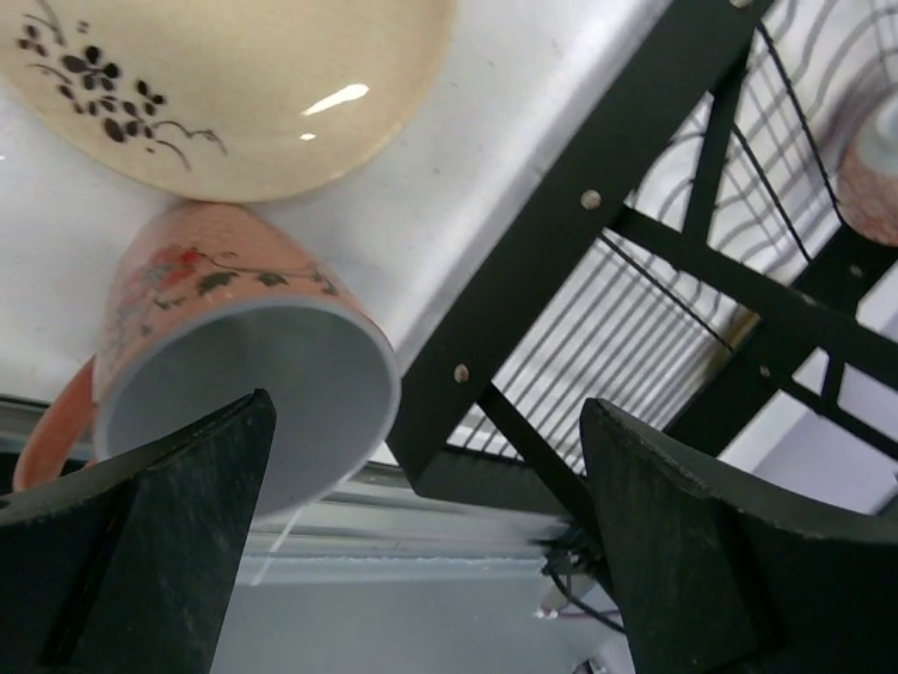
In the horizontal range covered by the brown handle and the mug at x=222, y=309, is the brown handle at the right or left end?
left
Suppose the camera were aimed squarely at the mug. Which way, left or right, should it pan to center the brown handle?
left
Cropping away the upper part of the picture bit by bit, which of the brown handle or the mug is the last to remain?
the brown handle
